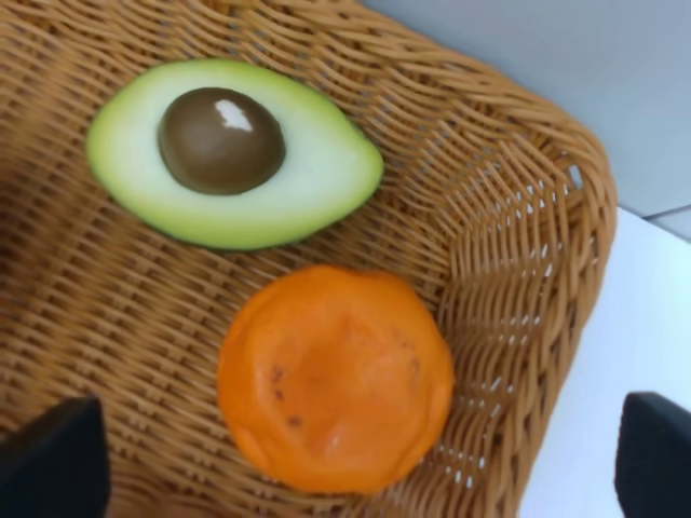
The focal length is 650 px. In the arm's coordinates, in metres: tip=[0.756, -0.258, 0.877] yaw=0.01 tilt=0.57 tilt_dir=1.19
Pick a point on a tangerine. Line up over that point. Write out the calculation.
Tangerine: at (334, 378)
Where the gripper would land: (305, 403)
Gap right in the image: about 0.008 m
Gap up in the image: about 0.007 m
Image right, in the arm's axes = (cos(yaw), sin(yaw)) = (cos(0.01), sin(0.01)) = (1.000, 0.010)
Image up, in the arm's axes = (-sin(yaw), cos(yaw)) = (-0.010, 1.000)
Move = gap right * image right + gap up * image up = 0.008 * (1.000, 0.010) + 0.007 * (-0.010, 1.000) = (0.008, 0.007) m
Goal = tip + move = (0.756, -0.258) + (0.008, 0.007) = (0.764, -0.251) m
Length of the move = sqrt(0.008^2 + 0.007^2) = 0.011 m
Lined up before moving (within 0.02 m)? 0.011 < 0.02, so yes
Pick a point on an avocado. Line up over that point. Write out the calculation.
Avocado: at (233, 152)
Where the gripper would land: (305, 403)
Gap right in the image: about -0.020 m
Gap up in the image: about 0.075 m
Image right, in the arm's axes = (cos(yaw), sin(yaw)) = (cos(0.01), sin(0.01)) = (1.000, 0.010)
Image up, in the arm's axes = (-sin(yaw), cos(yaw)) = (-0.010, 1.000)
Move = gap right * image right + gap up * image up = -0.020 * (1.000, 0.010) + 0.075 * (-0.010, 1.000) = (-0.021, 0.075) m
Goal = tip + move = (0.756, -0.258) + (-0.021, 0.075) = (0.735, -0.183) m
Length of the move = sqrt((-0.021)^2 + 0.075^2) = 0.078 m
Lined up before moving (within 0.02 m)? 0.078 >= 0.02, so no
